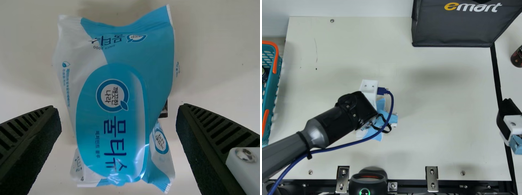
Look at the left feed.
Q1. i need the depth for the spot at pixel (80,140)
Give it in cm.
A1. 9.7 centimeters

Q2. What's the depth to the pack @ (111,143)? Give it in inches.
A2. 3.8 inches

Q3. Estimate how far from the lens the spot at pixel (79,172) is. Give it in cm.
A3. 12.2 centimeters

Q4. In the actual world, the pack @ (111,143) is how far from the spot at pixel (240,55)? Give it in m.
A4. 0.137 meters

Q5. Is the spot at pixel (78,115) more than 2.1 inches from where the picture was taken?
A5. yes

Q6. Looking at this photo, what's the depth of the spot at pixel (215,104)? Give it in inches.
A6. 6.3 inches

